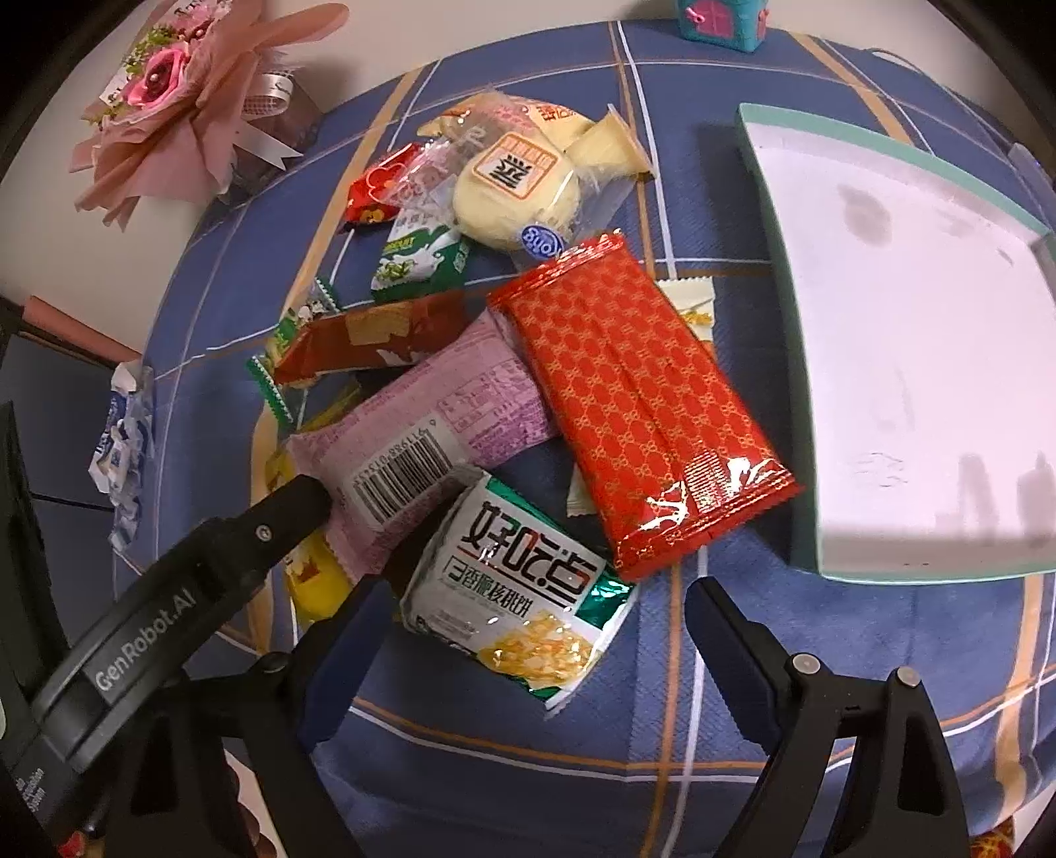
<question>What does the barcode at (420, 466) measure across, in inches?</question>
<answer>Best guess: 0.7 in.</answer>
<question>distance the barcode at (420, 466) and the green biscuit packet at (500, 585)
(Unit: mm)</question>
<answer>Somewhere around 54 mm.</answer>
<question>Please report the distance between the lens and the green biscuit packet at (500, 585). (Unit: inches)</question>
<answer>Its depth is about 5.4 in.</answer>
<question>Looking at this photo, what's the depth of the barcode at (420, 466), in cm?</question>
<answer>Estimated at 15.1 cm.</answer>
